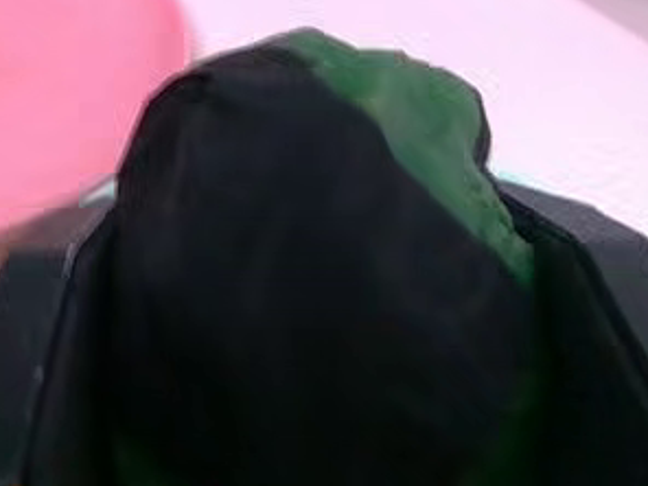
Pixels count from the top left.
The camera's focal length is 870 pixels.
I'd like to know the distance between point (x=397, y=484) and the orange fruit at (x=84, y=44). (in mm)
No orange fruit in this image
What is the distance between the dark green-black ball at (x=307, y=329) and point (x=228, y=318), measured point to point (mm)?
6
